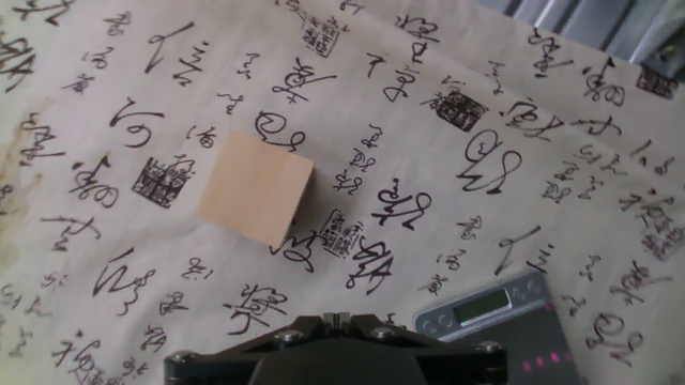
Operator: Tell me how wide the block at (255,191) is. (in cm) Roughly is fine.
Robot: It measures about 6 cm.
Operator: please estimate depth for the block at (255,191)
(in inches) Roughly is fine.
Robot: Estimated at 12 in.
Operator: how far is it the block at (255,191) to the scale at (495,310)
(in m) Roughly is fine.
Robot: It's about 0.19 m.
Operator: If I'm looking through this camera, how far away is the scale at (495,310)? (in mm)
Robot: That's 352 mm.
